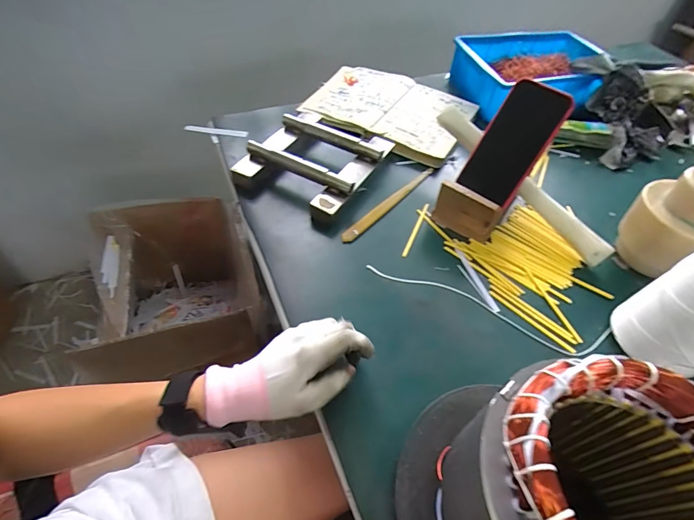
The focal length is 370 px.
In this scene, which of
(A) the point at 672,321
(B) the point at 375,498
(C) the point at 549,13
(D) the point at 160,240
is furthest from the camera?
(C) the point at 549,13

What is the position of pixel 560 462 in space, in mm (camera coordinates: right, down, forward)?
(181, 172, 317)

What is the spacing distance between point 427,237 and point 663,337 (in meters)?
0.274

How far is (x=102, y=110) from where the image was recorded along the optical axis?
88.4 centimetres

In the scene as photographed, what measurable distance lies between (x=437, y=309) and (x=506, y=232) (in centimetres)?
17.7

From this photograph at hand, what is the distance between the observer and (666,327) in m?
0.372

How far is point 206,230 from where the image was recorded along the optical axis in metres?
0.978

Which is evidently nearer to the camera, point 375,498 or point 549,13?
point 375,498

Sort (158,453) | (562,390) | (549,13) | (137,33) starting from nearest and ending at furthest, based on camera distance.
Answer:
(562,390), (158,453), (137,33), (549,13)

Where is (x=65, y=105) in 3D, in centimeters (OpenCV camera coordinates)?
(-66.5, -36.6, 88.3)

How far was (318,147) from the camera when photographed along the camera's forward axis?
1.972 feet

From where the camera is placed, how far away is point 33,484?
0.472 meters

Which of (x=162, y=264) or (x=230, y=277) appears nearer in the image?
(x=162, y=264)

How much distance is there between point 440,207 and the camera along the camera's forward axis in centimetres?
50.9

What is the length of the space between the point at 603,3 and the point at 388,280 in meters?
1.676

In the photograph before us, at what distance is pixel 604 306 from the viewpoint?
1.476 feet

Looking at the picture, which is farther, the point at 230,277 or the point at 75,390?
the point at 230,277

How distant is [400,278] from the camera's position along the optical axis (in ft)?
1.530

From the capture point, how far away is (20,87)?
2.785 feet

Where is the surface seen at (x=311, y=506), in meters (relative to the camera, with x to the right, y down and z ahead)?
(-0.046, 0.325, 0.493)

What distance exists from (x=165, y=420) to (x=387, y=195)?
1.304 ft

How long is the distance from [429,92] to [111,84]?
66.8cm

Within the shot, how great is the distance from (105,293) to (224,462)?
0.508 m
